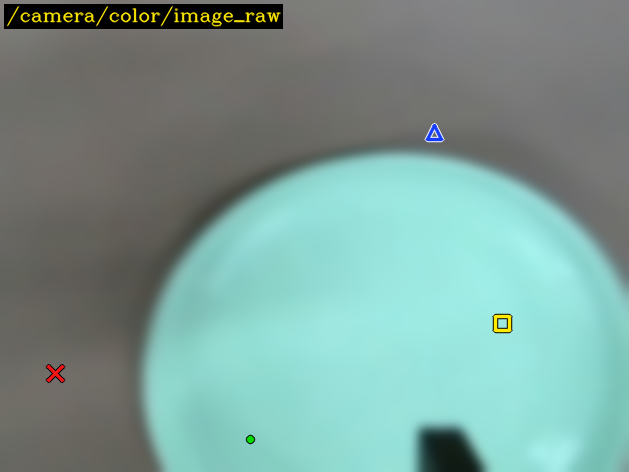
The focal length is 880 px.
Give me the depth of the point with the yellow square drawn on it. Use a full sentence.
Seen from the camera, the point with the yellow square drawn on it lies at a depth of 15 inches.
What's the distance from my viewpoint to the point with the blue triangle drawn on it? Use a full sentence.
Along the camera's viewing axis, the point with the blue triangle drawn on it is 14 inches out.
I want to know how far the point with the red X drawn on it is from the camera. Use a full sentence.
Relative to the camera, the point with the red X drawn on it sits at a depth of 15 inches.
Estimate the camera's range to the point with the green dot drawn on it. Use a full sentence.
The point with the green dot drawn on it is at a depth of 16 inches.
